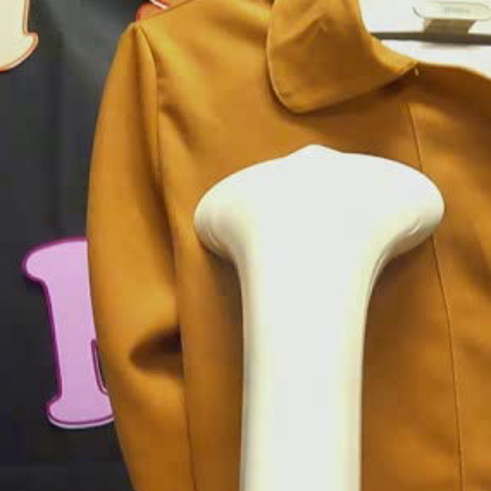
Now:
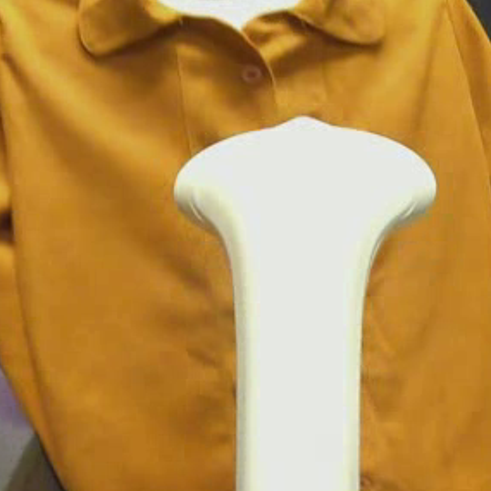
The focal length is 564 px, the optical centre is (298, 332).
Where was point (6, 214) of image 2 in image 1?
[170, 332]
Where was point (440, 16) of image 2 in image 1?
out of view
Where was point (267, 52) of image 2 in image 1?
out of view
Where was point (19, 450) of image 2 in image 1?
out of view
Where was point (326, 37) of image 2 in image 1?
out of view
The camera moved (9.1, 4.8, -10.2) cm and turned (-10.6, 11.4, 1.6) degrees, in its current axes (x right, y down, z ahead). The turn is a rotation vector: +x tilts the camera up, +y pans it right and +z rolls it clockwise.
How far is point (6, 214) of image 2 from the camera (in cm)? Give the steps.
Match in image 1: (170, 332)
Lens distortion: too large to triangulate
Depth ≈ 36.2 cm
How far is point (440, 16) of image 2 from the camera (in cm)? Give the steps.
Match in image 1: out of view, so can't triangulate
Depth ≈ 39.6 cm
